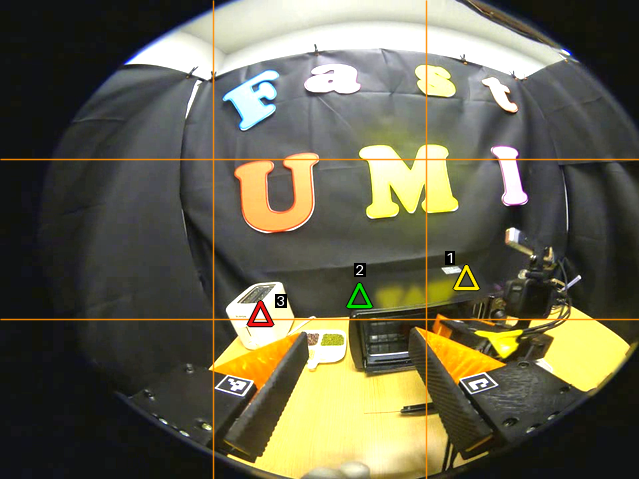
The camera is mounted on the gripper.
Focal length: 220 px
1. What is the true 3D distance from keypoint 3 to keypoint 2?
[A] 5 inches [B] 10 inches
[B]
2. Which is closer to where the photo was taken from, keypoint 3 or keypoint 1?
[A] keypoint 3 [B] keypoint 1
[B]
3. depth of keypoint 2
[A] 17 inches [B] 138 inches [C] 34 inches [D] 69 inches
[A]
